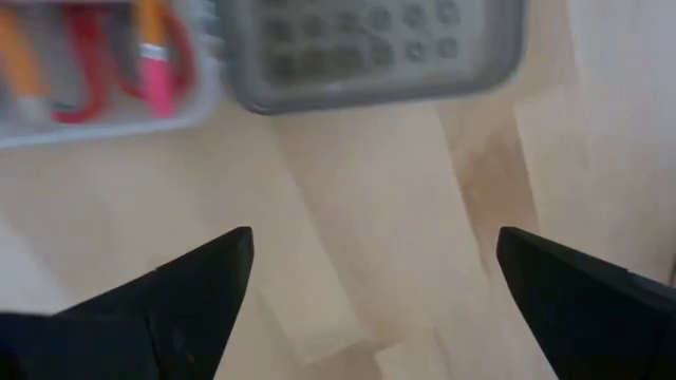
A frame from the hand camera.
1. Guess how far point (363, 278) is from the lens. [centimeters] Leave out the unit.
22.6
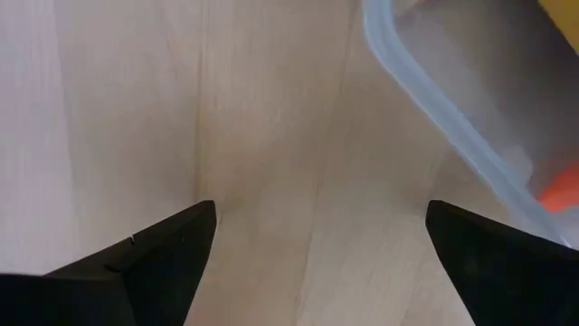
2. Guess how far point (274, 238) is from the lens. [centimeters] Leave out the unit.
11.8
